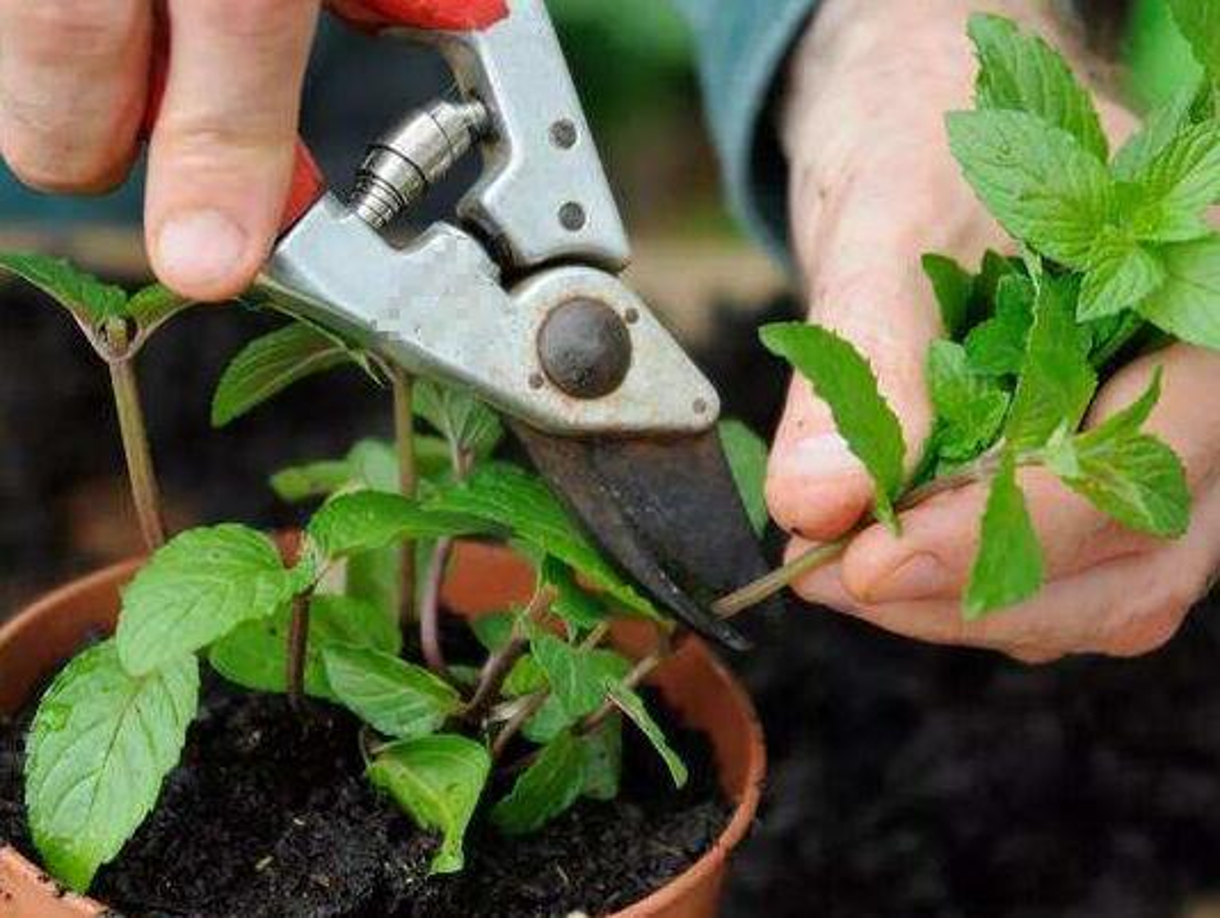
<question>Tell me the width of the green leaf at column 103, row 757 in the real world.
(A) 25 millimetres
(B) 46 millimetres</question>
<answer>A</answer>
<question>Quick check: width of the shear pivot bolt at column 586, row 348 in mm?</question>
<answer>18 millimetres</answer>
